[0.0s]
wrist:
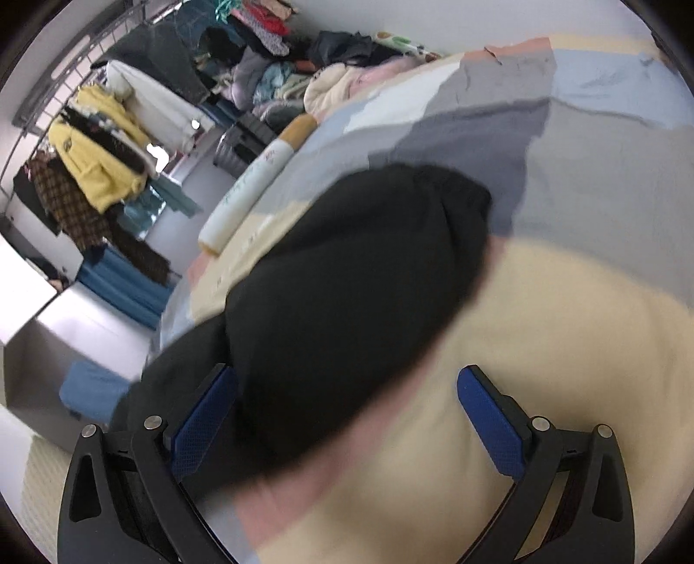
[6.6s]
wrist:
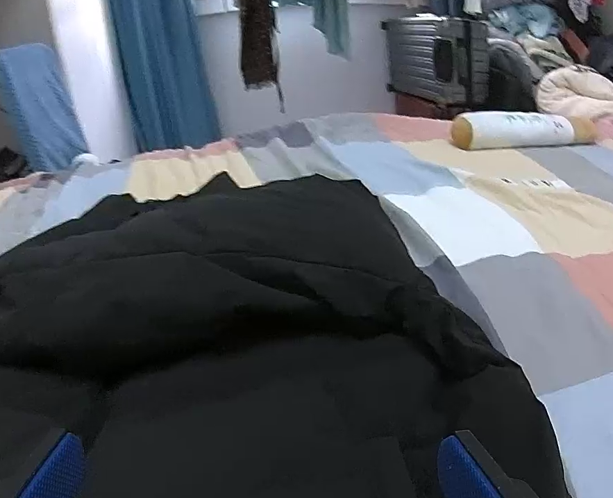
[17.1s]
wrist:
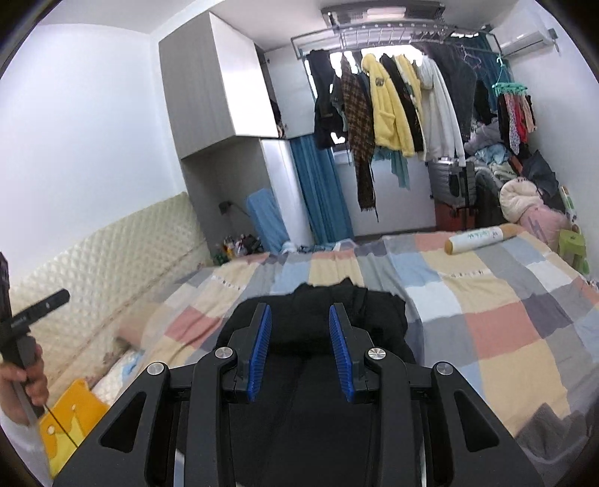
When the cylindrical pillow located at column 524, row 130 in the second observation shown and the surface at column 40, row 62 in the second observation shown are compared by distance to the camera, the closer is the cylindrical pillow located at column 524, row 130 in the second observation shown.
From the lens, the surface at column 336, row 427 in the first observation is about 13 cm away.
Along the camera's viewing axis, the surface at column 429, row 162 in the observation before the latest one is 67 cm out.
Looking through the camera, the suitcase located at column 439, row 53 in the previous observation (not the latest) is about 166 cm away.
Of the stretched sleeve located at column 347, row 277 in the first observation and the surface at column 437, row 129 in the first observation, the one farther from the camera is the surface at column 437, row 129 in the first observation.
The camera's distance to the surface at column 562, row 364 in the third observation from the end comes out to 8 cm.
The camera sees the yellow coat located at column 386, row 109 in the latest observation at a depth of 111 cm.
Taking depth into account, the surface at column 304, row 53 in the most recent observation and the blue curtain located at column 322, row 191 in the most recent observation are 150 cm apart.
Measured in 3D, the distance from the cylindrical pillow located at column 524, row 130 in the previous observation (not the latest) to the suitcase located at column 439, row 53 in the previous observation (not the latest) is 109 cm.
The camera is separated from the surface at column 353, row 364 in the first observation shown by 13 cm.
